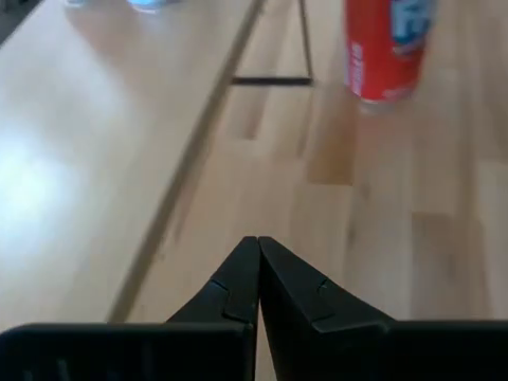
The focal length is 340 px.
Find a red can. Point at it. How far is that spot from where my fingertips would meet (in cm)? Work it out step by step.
Where the fingertips would meet: pixel (259, 253), depth ~ 11.0 cm
Red can: pixel (388, 24), depth ~ 24.4 cm
Forward = object depth - fingertip depth = 24.4 - 11.0 = 13.4 cm
Right of the fingertips ~ 10.6 cm
Down from the fingertips ~ -14.1 cm
Distance = sqrt(forward**2 + right**2 + down**2) = sqrt(13.4**2 + 10.6**2 + (-14.1)**2) = 22.2 cm
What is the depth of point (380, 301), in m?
0.229
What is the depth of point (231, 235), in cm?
28.8
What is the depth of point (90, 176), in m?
0.157
